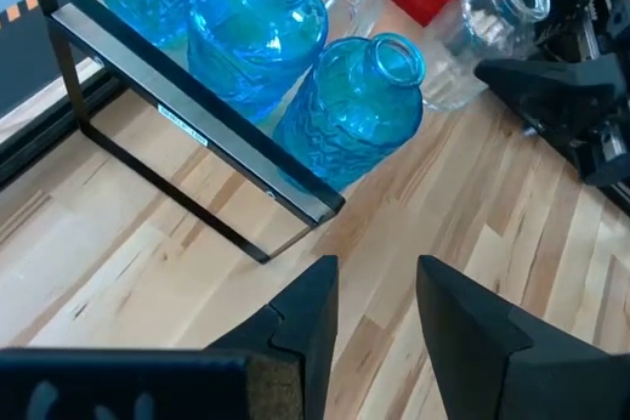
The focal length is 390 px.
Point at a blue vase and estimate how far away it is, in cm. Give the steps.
Location: (353, 112)
Edge pixels: (308, 167), (409, 42)
Apparent span = √((409 - 308)² + (167 - 42)²) = 161 px
True span ≈ 8.4 cm
Distance from the camera = focal length × true span / apparent span = 390 × 8.4 / 161 = 20.3 cm
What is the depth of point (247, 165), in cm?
24.6
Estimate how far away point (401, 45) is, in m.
0.179
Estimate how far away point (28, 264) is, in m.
0.304
